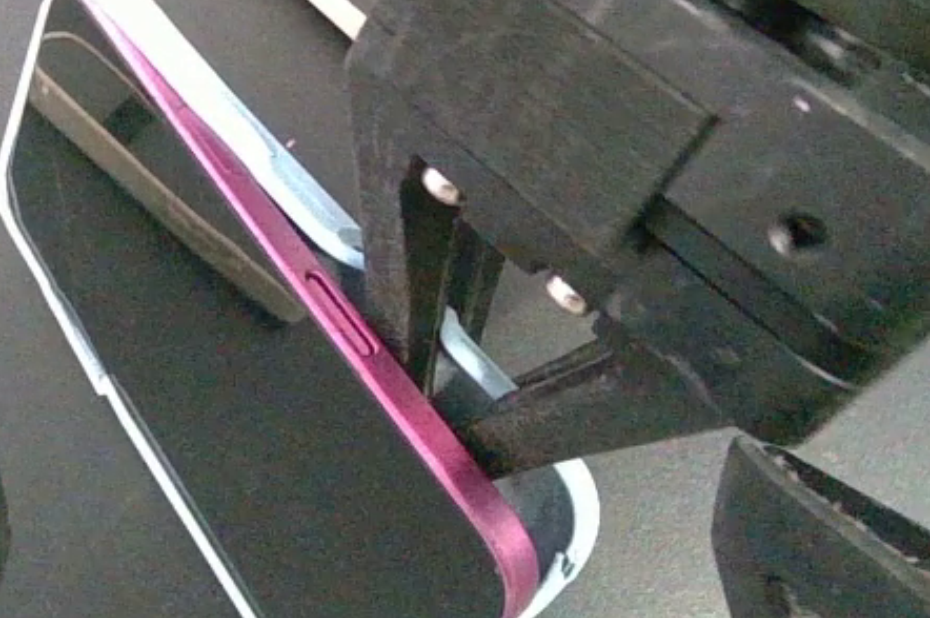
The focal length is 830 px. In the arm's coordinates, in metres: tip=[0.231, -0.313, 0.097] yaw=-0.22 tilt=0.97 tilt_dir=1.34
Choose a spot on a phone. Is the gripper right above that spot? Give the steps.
Phone: pixel (373, 560)
Going straight down, the gripper lands at: (355, 548)
Error right in the picture ≈ 0.003 m
Error up in the picture ≈ -0.002 m
Picture right, in the arm's axes = (cos(yaw), sin(yaw)) = (cos(-0.22), sin(-0.22)) = (0.976, -0.218)
Picture up, in the arm's axes = (-sin(yaw), cos(yaw)) = (0.218, 0.976)
Move = error right · picture right + error up · picture up = 0.003 · (0.976, -0.218) + (-0.002) · (0.218, 0.976) = (0.002, -0.003) m
New position = tip + move = (0.231, -0.313) + (0.002, -0.003) = (0.233, -0.316) m
Length of the move = √(0.002² + (-0.003)²) = 0.004 m
Lined up (within 0.02 m)? 0.004 < 0.02, so yes
